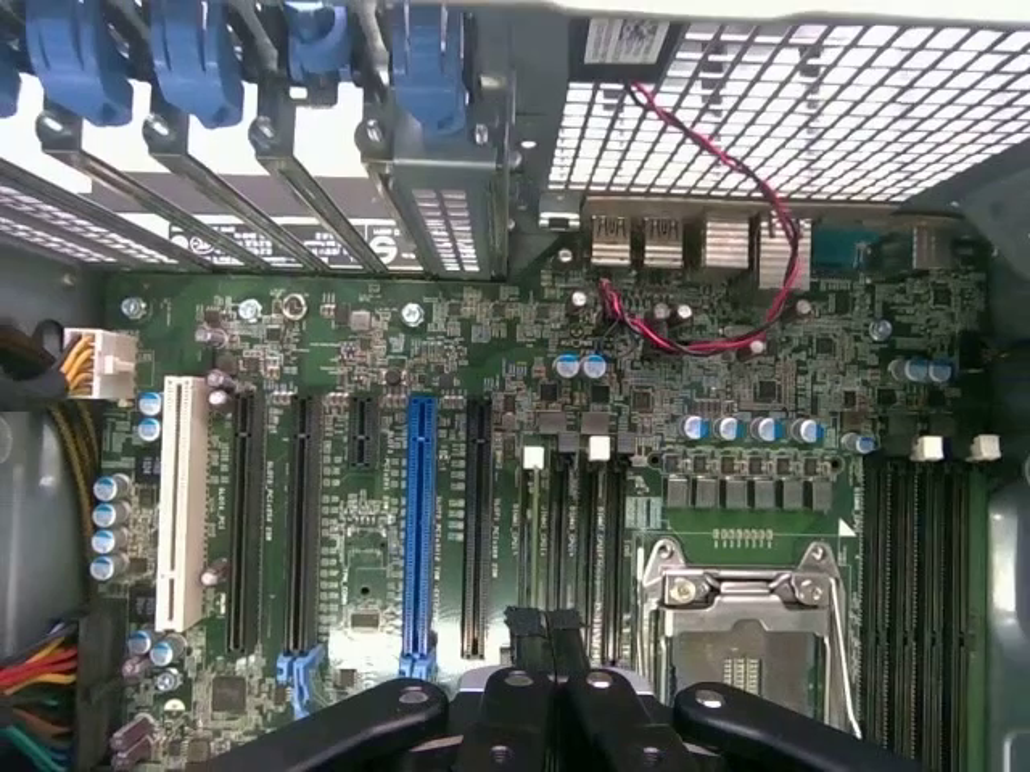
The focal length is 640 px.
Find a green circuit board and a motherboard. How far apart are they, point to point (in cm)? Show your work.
Green circuit board: at (488, 338), depth ≈ 22.9 cm
Motherboard: at (424, 457), depth ≈ 21.9 cm
Gap across the image ≈ 4.7 cm
Depth gap = 22.9 - 21.9 = 1.0 cm
Distance = √(gap across the image² + depth gap²) = √(4.7² + 1.0²) = 4.8 cm
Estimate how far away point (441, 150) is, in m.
0.120
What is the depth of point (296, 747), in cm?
7.8
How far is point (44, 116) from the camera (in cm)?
11.7
